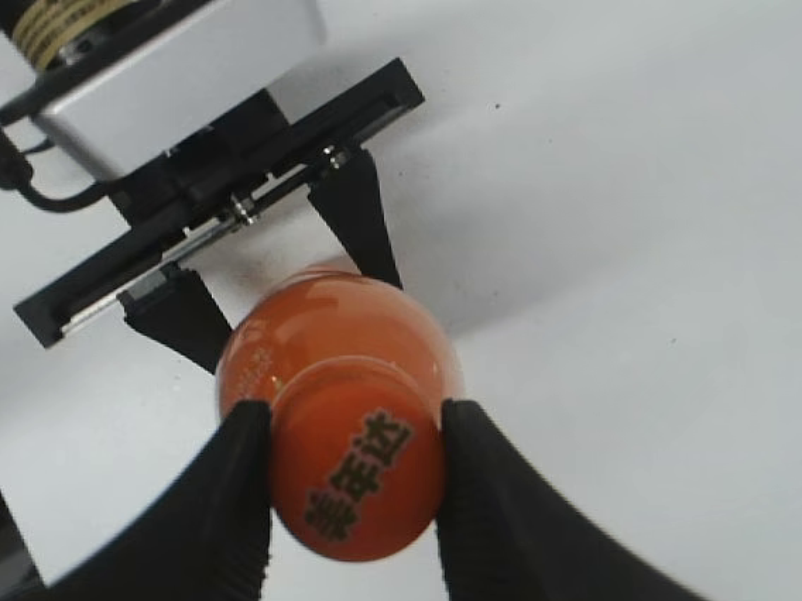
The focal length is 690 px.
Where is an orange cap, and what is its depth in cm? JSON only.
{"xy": [356, 476], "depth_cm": 10.2}
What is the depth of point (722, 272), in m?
0.35
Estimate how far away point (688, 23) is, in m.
0.34
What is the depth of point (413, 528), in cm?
10.5
